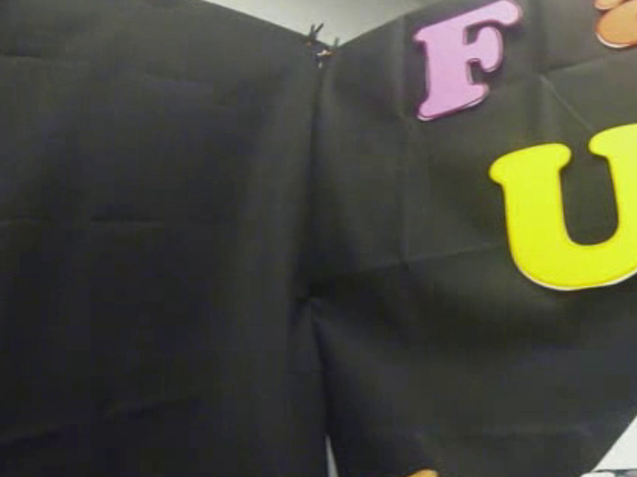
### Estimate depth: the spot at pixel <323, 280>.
106.9 centimeters

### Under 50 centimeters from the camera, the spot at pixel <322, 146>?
no

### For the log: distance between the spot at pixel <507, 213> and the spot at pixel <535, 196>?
6.1 centimeters

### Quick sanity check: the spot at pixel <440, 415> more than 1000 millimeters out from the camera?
no

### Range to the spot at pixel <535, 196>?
81.9 centimeters

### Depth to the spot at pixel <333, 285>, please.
105.1 centimeters

